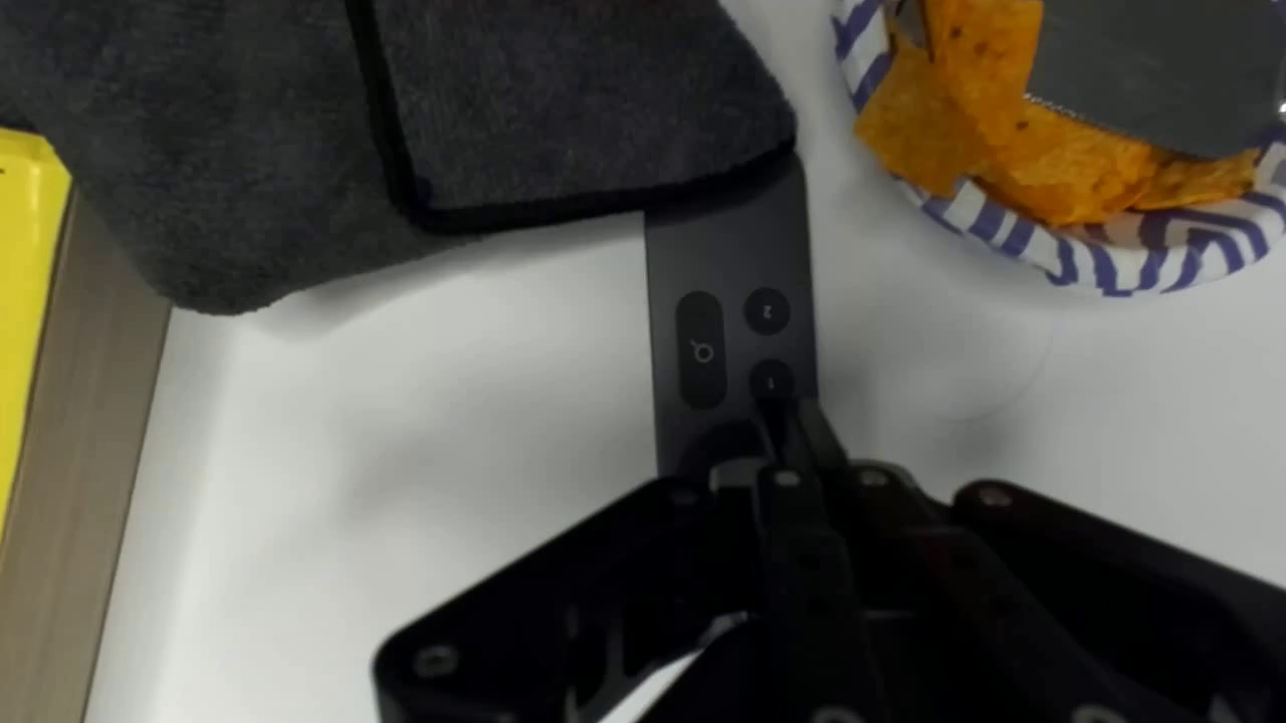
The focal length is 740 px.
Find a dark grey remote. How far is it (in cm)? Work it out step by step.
Location: (729, 267)
Endpoints: (651, 320), (813, 311)
Size in the image = √((813 - 651)² + (320 - 311)²) = 162 px
Real size ≈ 4.5 cm
Depth = focal length × real size / size in the image = 740 × 4.5 / 162 = 20.6 cm
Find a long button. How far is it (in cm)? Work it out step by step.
Location: (698, 317)
Endpoints: (698, 291), (705, 408)
Size in the image = √((705 - 698)² + (408 - 291)²) = 117 px
Real size ≈ 3.2 cm
Depth = focal length × real size / size in the image = 740 × 3.2 / 117 = 20.2 cm
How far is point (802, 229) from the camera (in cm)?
20.5
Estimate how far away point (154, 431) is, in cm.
19.1
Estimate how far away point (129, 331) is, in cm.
17.6
